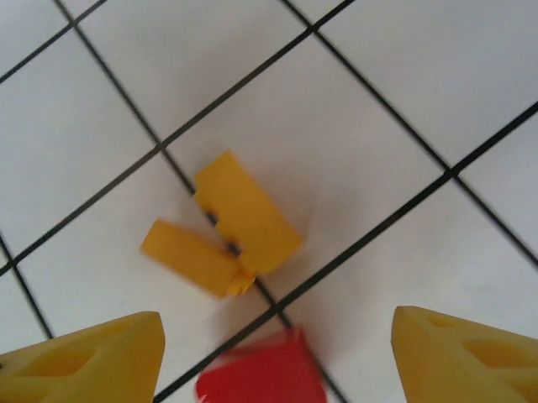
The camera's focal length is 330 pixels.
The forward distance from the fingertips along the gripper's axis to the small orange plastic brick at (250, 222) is 0.04 meters.
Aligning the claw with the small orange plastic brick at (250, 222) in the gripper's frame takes 0.01 meters left and 0.01 meters up.
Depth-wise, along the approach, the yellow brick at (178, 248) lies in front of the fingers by 0.04 meters.
